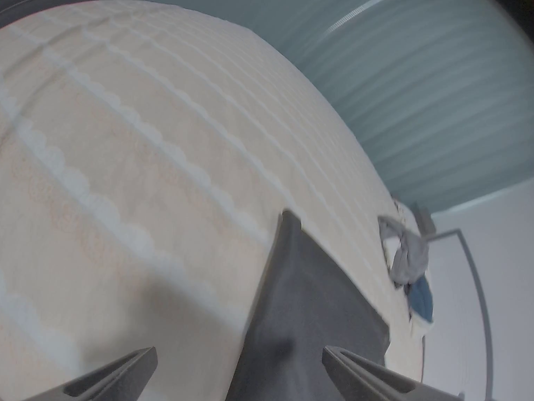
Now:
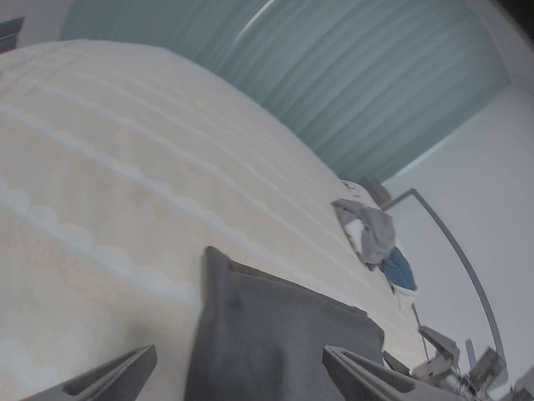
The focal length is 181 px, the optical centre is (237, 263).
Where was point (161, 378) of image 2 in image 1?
[238, 286]
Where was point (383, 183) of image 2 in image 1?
[432, 215]
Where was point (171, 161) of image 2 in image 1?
[263, 142]
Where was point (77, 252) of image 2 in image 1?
[199, 184]
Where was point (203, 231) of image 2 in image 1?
[280, 201]
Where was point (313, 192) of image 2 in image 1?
[363, 201]
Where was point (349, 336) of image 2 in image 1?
[364, 323]
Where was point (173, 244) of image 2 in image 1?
[261, 202]
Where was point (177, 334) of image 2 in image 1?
[254, 262]
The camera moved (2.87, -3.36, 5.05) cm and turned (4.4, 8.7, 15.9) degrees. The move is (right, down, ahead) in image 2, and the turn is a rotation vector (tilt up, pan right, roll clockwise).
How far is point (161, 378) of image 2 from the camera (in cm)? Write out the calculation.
In image 1: (238, 286)
Lens distortion: too large to triangulate
Depth by eye ~ 8.6 cm
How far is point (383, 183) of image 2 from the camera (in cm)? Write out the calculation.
In image 1: (432, 215)
Lens distortion: too large to triangulate
Depth by eye ~ 133.6 cm
